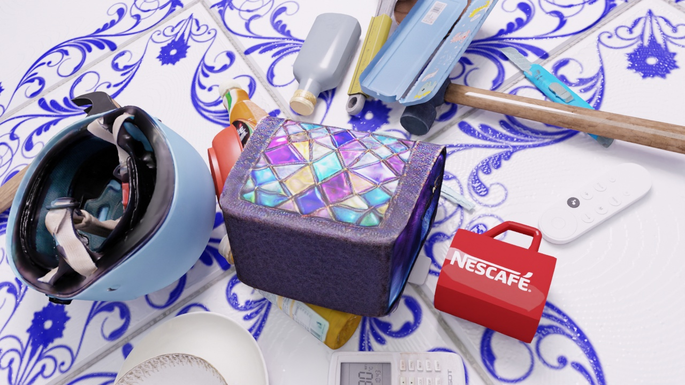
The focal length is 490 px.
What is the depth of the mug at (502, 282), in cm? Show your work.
Endpoints: (516, 222), (479, 325)
Physical size ≈ 11.1 cm
Apparent size = sqrt((516 - 479)^2 + (325 - 222)^2) = 109 px
Distance from the camera = focal length * physical size / apparent size = 490 * 11.1 / 109 = 49.9 cm
